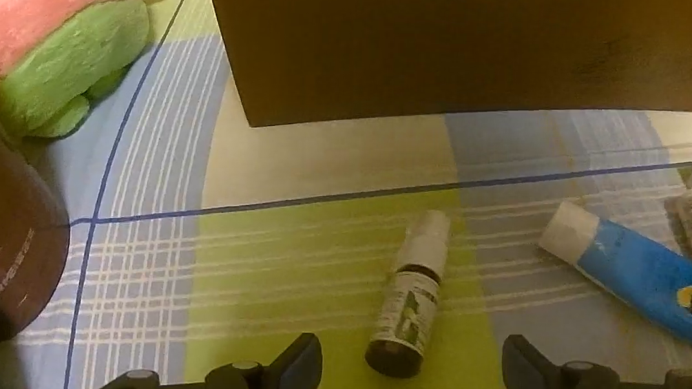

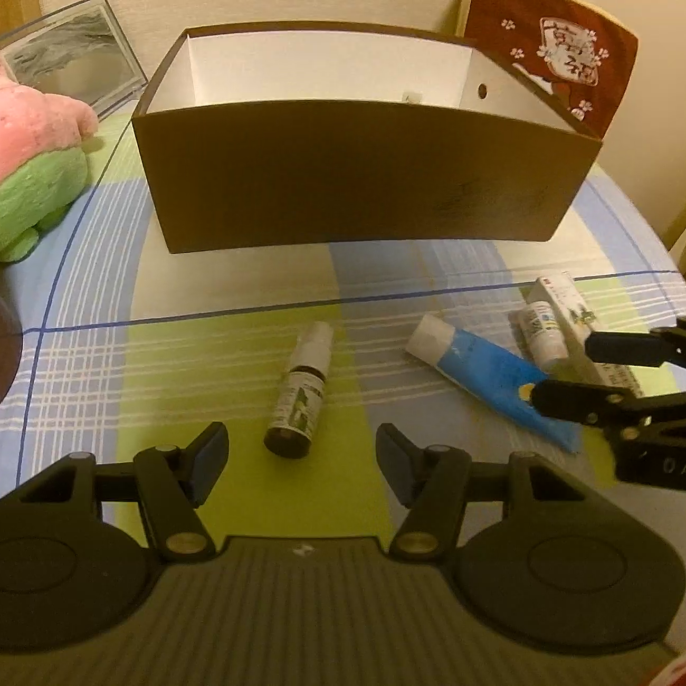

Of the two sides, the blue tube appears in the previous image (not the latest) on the right.
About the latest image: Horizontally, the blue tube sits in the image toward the right.
